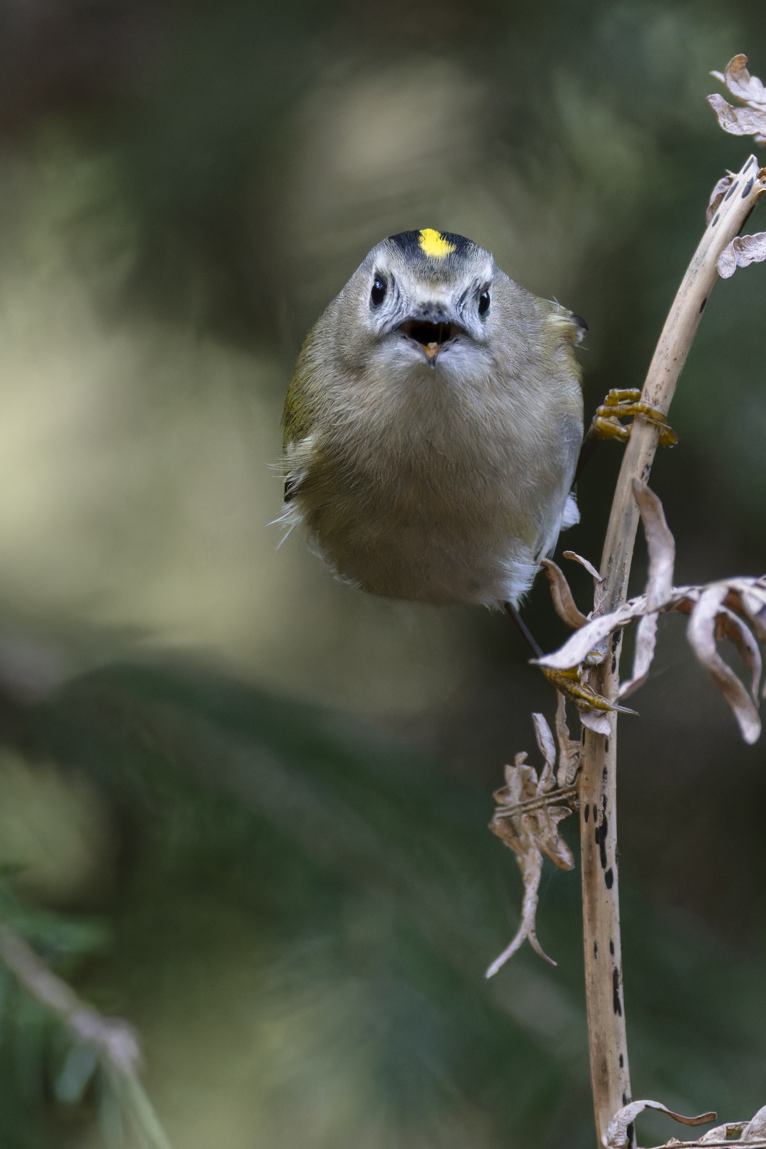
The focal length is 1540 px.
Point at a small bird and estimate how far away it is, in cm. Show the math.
Location: (435, 428)
Endpoints: (428, 600), (439, 231)
Apparent span = √((439 - 428)² + (600 - 231)²) = 369 px
Physical span ≈ 5.2 cm
Depth = focal length · physical span / apparent span = 1540 · 5.2 / 369 = 21.7 cm
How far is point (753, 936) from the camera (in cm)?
24.6
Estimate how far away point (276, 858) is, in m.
0.234
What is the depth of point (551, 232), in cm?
24.4
